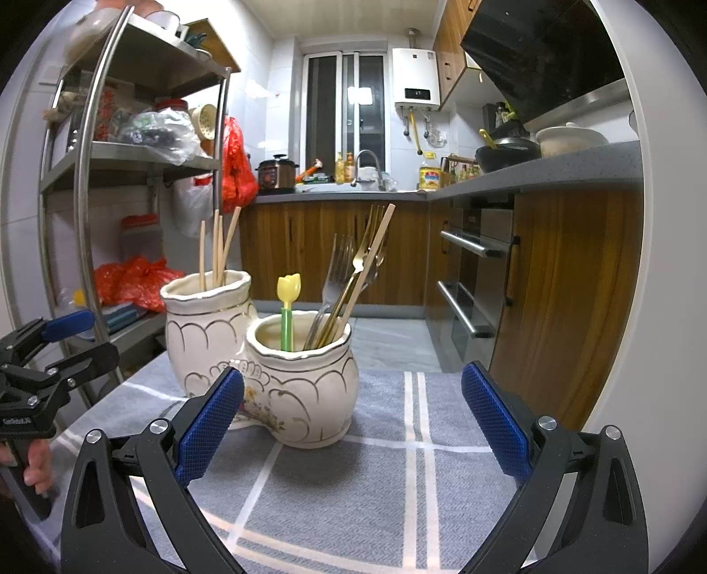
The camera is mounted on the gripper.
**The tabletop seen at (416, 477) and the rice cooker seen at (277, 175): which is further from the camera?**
rice cooker

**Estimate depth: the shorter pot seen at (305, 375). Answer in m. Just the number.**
0.176

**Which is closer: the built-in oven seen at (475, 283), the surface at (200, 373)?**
surface at (200, 373)

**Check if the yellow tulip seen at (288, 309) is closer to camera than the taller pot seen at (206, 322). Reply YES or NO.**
NO.

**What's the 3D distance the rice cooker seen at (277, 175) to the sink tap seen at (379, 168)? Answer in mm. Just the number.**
792

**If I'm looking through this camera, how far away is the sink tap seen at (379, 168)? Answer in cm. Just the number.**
195.0

